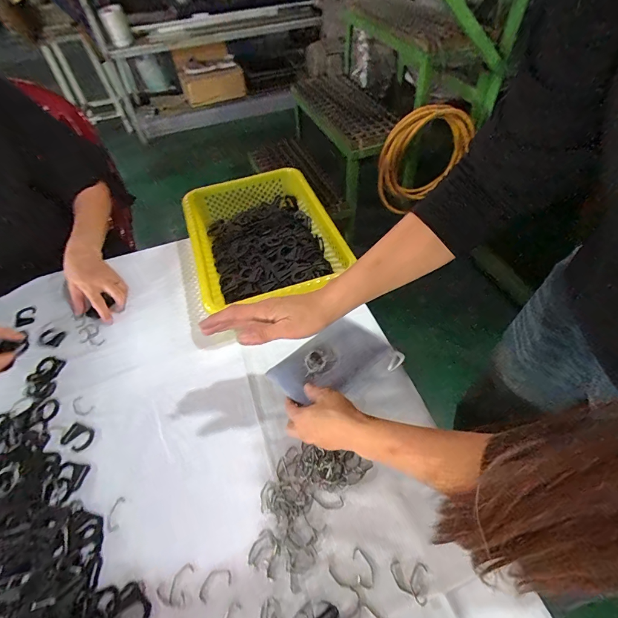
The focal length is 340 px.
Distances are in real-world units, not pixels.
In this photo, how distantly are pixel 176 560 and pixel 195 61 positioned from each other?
2396 mm

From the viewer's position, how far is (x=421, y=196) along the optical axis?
1359 millimetres

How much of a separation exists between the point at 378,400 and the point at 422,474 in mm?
218

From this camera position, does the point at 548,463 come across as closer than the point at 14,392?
Yes

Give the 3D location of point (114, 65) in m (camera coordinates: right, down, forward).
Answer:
(-1.089, -1.367, 1.924)

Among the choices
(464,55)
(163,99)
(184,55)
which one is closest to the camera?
(464,55)

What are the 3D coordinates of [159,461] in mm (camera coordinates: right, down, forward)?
(-204, 209, 469)

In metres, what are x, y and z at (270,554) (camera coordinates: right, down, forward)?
(-0.045, 0.286, 0.400)

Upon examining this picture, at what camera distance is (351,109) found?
73.10 inches

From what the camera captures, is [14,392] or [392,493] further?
[14,392]

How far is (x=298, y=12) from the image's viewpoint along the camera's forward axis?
2.11m

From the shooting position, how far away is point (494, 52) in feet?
3.39

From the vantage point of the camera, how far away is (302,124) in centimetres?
177.3

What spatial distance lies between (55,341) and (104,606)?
1.348ft

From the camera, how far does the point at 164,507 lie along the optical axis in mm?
433

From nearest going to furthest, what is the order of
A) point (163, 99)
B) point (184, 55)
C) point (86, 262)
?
point (86, 262) → point (184, 55) → point (163, 99)

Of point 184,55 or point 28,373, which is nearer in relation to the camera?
point 28,373

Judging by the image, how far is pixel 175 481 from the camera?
0.45 meters

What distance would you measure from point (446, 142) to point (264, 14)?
4.784 feet

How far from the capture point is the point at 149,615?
36.8cm

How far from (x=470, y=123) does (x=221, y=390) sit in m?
1.21

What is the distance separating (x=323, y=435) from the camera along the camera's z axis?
388 millimetres

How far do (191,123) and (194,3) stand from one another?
667 millimetres
